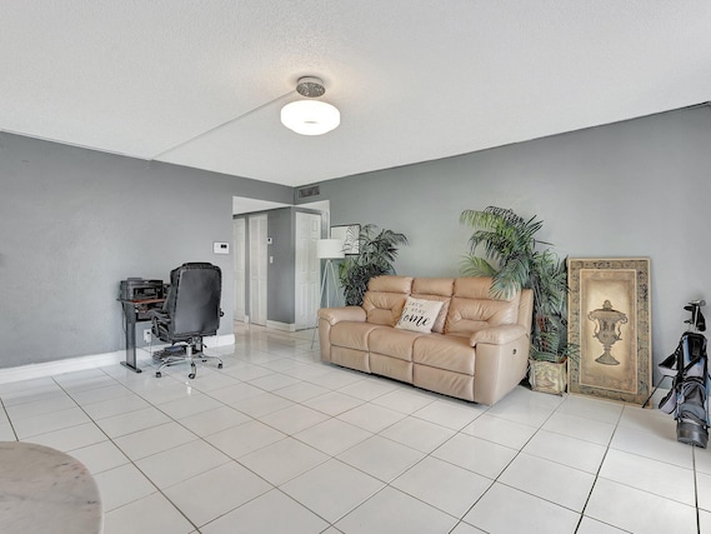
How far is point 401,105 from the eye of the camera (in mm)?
3068

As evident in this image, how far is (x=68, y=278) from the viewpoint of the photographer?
415 centimetres

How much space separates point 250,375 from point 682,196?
4.35m

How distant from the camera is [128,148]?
4.27 meters

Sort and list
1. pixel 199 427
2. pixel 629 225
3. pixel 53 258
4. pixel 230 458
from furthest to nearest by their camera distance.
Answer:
pixel 53 258, pixel 629 225, pixel 199 427, pixel 230 458

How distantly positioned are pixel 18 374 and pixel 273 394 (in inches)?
108

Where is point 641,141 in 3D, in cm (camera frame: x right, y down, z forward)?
(255, -111, 323)

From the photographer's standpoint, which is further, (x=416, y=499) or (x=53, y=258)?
(x=53, y=258)

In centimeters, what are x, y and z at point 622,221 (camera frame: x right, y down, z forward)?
(245, -41, 333)

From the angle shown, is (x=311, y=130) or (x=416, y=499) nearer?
(x=416, y=499)

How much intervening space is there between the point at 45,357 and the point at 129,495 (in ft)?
9.91

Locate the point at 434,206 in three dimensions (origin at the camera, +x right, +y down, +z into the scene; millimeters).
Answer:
(1001, -762, 4640)

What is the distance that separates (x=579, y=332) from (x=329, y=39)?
328 cm

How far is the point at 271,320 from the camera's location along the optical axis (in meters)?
6.86

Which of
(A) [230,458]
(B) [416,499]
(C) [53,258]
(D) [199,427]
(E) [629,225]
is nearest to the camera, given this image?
(B) [416,499]

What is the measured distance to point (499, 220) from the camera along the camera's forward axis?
379 centimetres

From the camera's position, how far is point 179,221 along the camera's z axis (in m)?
5.04

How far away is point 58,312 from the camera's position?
408 cm

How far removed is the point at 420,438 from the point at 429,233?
2738 mm

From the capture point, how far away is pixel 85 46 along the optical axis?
226 cm

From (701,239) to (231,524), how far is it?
3.91 m

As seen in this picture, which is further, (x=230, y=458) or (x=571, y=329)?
(x=571, y=329)

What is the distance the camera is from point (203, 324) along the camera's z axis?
4143 millimetres
